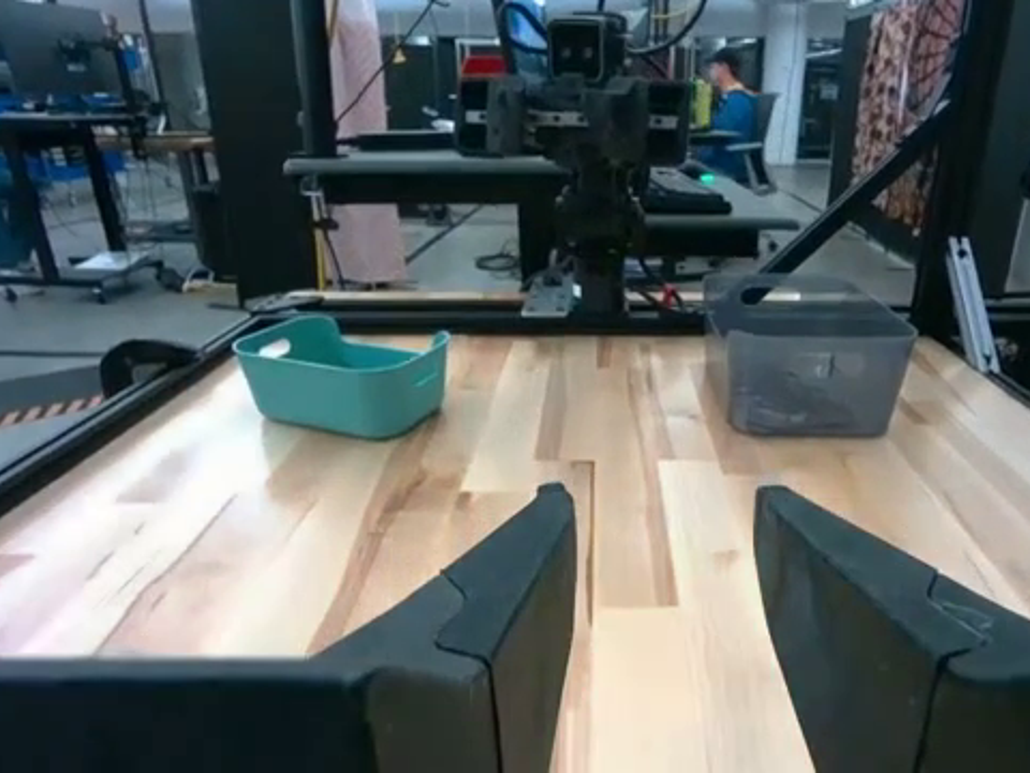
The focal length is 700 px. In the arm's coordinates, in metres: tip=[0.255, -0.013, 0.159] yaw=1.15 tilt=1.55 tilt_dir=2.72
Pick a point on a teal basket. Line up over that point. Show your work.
Teal basket: pixel (344, 387)
Spot straight below the gripper: below the picture
Offset right in the picture ~ -0.193 m
Offset up in the picture ~ 0.366 m
Picture right, in the arm's axes = (cos(yaw), sin(yaw)) = (cos(1.15), sin(1.15)) = (0.408, 0.913)
Picture up, in the arm's axes = (-sin(yaw), cos(yaw)) = (-0.913, 0.408)
Move = offset right * picture right + offset up * picture up = -0.193 * (0.408, 0.913) + 0.366 * (-0.913, 0.408) = (-0.413, -0.027) m
Goal = tip + move = (0.255, -0.013) + (-0.413, -0.027) = (-0.158, -0.040) m
Distance to move = sqrt((-0.413)**2 + (-0.027)**2) = 0.414 m
Lined up already (within 0.02 m)? 0.414 >= 0.02, so no
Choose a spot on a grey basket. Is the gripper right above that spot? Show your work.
Grey basket: pixel (805, 351)
Spot straight below the gripper: below the picture
Offset right in the picture ~ 0.134 m
Offset up in the picture ~ 0.377 m
Picture right, in the arm's axes = (cos(yaw), sin(yaw)) = (cos(1.15), sin(1.15)) = (0.408, 0.913)
Picture up, in the arm's axes = (-sin(yaw), cos(yaw)) = (-0.913, 0.408)
Move = offset right * picture right + offset up * picture up = 0.134 * (0.408, 0.913) + 0.377 * (-0.913, 0.408) = (-0.290, 0.276) m
Goal = tip + move = (0.255, -0.013) + (-0.290, 0.276) = (-0.035, 0.263) m
Distance to move = sqrt((-0.290)**2 + 0.276**2) = 0.400 m
Lined up (within 0.02 m)? 0.400 >= 0.02, so no
